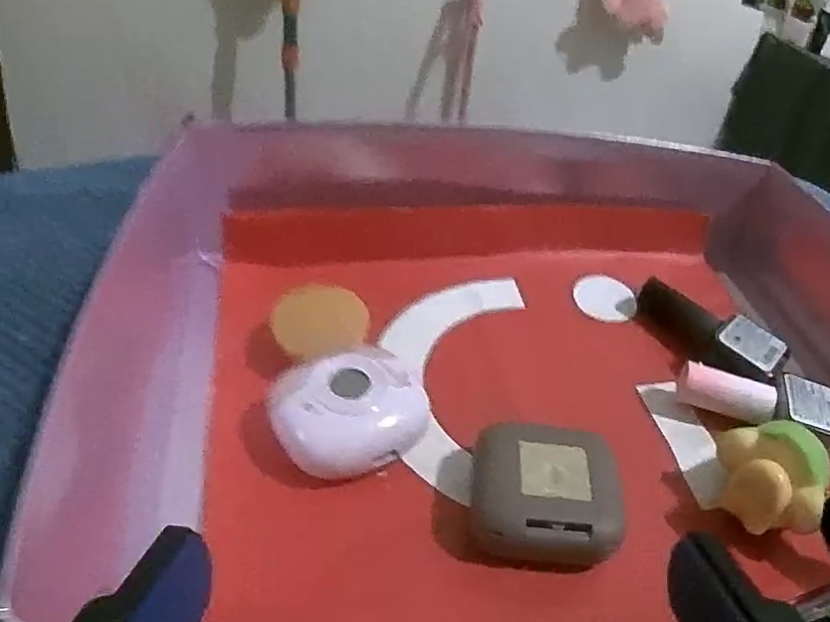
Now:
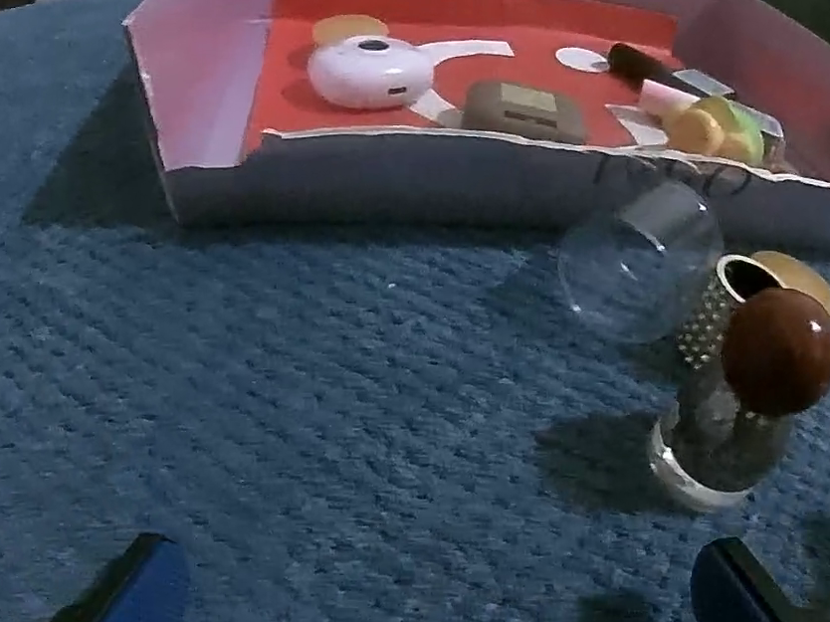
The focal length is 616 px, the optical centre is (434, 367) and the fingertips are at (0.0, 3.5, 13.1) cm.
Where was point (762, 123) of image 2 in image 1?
[826, 426]
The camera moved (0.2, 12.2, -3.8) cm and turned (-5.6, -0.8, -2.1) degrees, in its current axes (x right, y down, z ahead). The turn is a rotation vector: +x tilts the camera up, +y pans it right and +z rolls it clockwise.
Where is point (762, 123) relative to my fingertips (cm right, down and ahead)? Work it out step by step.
In image 1: (826, 426)
Lens distortion: too large to triangulate
Depth ≈ 25.1 cm
Right of the camera ≈ 15.9 cm
Down from the camera ≈ -11.8 cm
From the fingertips = (right, down, depth) - fingertips = (15.9, -11.8, 25.1) - (0.0, 3.5, 13.1) = (15.9, -15.3, 12.0) cm
Between the fingers? no
